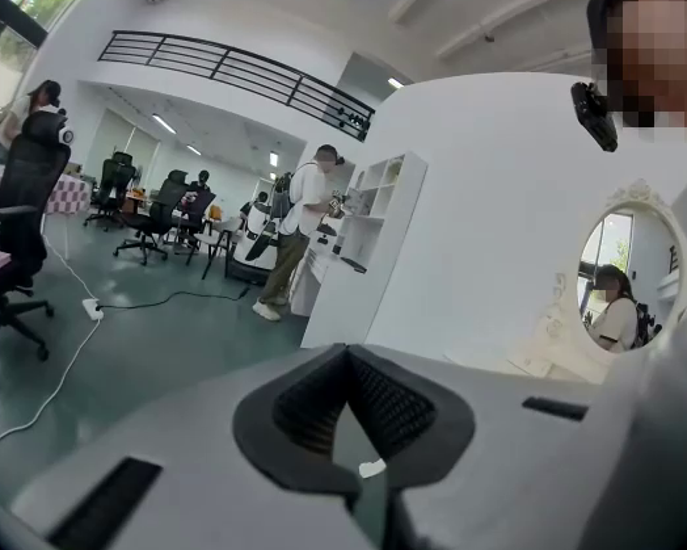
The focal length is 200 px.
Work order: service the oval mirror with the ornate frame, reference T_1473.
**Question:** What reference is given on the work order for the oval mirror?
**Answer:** T_1473

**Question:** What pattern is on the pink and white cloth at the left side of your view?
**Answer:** Checkered

**Question:** What's the camera depth reading for the person at pixel (x=308, y=225) (metres)? Tell me briefly.
**Answer:** 1.59 meters.

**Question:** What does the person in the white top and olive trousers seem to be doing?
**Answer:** They seem to be handling something at the white shelving unit.

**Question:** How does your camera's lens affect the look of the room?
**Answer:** The wide-angle lens makes the room look curved and tilted.

**Question:** Guess how far the spot at (x=303, y=114) is from the lens. (in metres) Tell me briefly.
**Answer:** 2.77 meters from the camera.

**Question:** Is the spot at (x=240, y=267) nearer to the point the photo was taken from than the spot at (x=228, y=209)?
**Answer:** Yes

